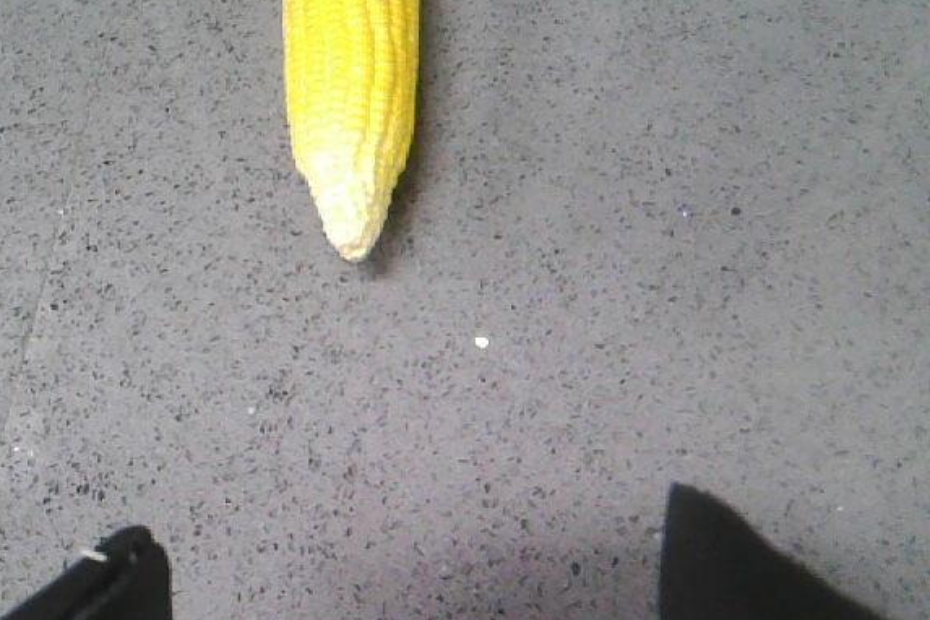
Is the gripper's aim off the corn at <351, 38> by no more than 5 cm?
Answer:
No
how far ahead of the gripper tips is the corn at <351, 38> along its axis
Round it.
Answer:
18 cm
